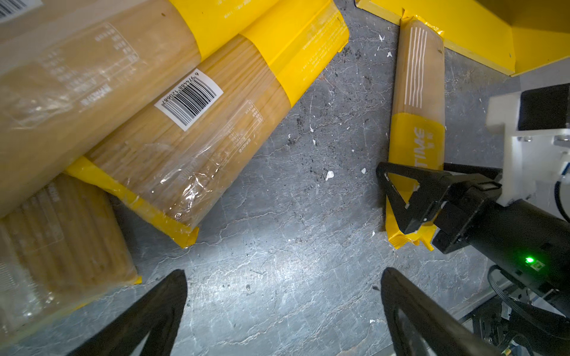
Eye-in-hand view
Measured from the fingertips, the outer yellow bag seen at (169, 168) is 0.094 m away.
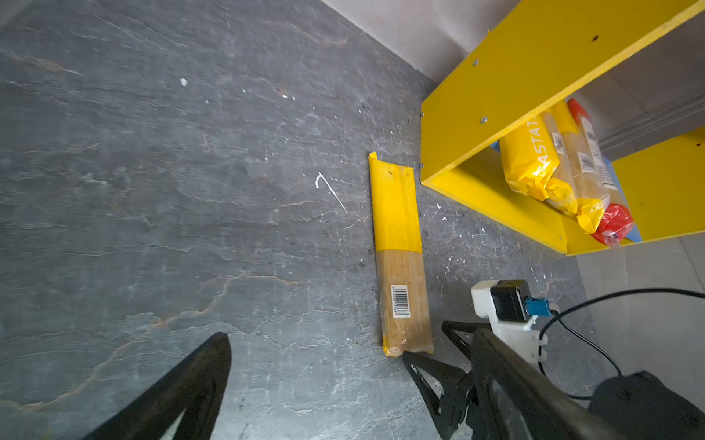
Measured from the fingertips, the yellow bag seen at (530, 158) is 0.332 m away.
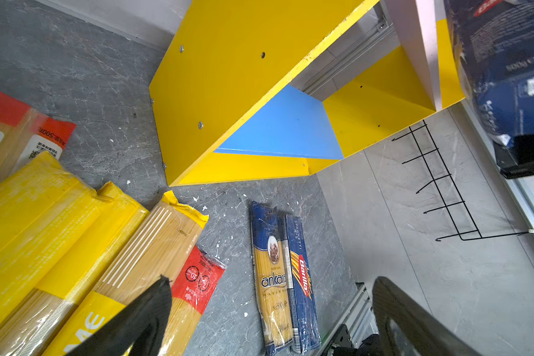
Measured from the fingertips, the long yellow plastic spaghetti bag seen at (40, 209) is 0.269 m away.
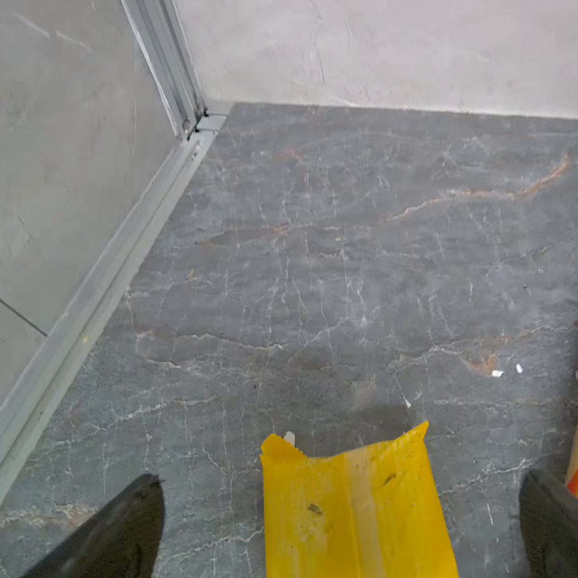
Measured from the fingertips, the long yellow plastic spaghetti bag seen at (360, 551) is 0.084 m away.
